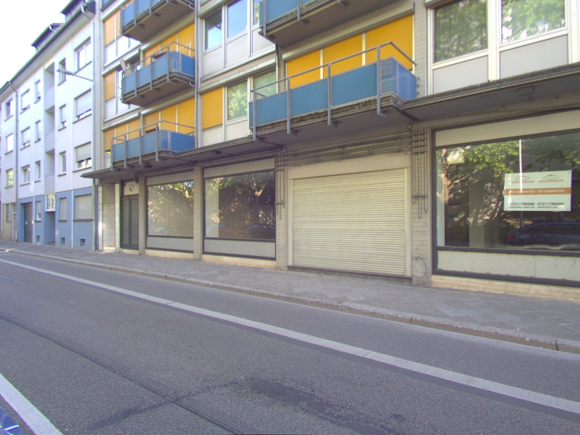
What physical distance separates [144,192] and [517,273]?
1370cm

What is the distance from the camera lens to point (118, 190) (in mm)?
16809

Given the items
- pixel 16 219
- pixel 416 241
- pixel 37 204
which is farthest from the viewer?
pixel 16 219

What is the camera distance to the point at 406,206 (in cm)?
838

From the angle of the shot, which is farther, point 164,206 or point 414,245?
point 164,206

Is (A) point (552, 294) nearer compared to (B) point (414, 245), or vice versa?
(A) point (552, 294)

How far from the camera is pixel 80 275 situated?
10928mm

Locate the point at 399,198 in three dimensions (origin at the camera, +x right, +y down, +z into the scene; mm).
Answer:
(2512, -426, 8486)

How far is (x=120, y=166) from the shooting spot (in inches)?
544

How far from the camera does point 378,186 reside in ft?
28.9

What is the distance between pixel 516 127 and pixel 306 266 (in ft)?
18.8

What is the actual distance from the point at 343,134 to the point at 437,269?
12.6ft

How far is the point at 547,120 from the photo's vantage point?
22.4 feet

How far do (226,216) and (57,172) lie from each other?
1199 centimetres

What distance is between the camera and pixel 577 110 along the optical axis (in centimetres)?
659

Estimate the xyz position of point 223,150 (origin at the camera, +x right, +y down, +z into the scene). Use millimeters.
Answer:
(-2035, -1989, 10990)

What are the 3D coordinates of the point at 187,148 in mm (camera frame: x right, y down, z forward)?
(-3702, -2396, 12782)

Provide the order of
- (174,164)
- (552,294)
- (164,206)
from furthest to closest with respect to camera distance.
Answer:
(164,206), (174,164), (552,294)

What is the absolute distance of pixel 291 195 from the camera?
34.2ft

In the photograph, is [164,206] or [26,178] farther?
[26,178]

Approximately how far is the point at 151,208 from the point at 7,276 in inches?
240

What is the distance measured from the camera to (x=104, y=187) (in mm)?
17987

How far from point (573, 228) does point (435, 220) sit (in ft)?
46.1
